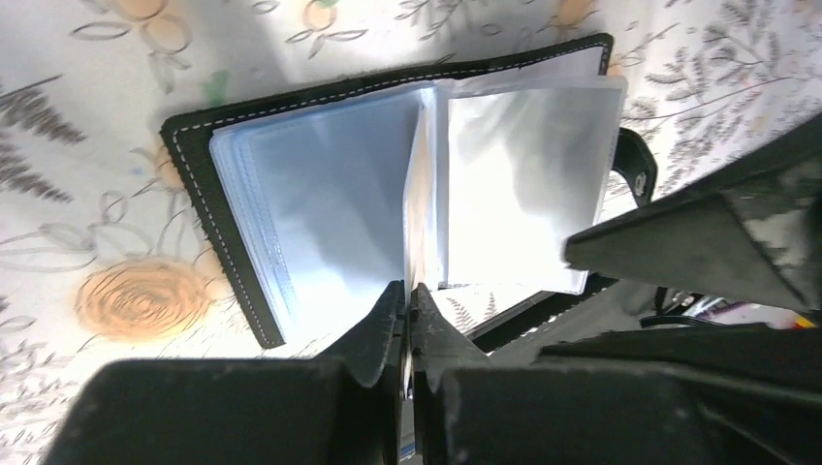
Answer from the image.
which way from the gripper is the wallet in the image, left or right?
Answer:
Right
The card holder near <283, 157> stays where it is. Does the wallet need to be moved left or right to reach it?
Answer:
Left
